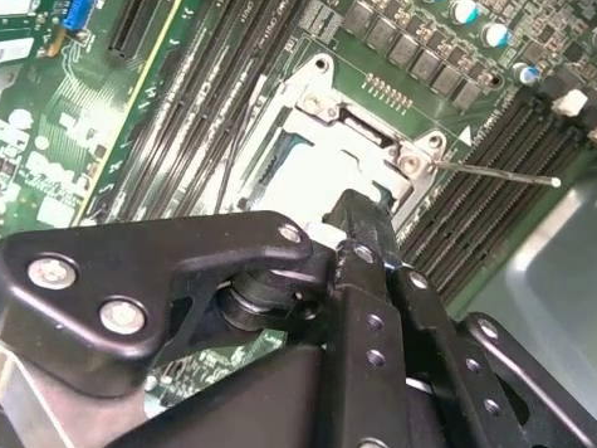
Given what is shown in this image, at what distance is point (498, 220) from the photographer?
0.728 ft

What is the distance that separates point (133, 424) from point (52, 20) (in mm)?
160

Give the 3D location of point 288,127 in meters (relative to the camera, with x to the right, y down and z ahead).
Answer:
(-0.004, -0.039, 0.203)

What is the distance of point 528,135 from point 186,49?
5.59 inches

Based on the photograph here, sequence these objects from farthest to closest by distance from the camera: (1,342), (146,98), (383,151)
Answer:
(383,151), (146,98), (1,342)

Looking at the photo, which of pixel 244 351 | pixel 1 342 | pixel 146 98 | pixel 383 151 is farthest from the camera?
pixel 244 351

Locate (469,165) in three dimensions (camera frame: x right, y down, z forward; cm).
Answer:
(7.4, -2.5, 21.2)

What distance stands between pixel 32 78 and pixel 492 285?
8.62 inches

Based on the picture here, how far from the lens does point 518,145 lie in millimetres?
206

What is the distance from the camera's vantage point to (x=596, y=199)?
0.664ft

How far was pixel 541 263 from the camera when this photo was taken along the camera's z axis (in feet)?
0.703

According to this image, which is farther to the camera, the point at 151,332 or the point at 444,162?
the point at 444,162

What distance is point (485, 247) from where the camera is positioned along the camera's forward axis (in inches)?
8.89

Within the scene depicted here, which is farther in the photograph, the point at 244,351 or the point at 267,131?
the point at 244,351

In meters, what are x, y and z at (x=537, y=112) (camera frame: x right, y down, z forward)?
(0.096, -0.045, 0.196)

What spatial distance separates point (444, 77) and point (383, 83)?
0.024m

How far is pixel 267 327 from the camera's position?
114 millimetres

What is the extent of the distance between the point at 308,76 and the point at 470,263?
0.113 m

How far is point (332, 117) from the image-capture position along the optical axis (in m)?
0.202

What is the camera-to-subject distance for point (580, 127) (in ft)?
0.629

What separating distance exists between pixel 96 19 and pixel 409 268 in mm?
153

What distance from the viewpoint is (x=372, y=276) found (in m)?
0.119

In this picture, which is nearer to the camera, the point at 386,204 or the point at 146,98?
the point at 146,98
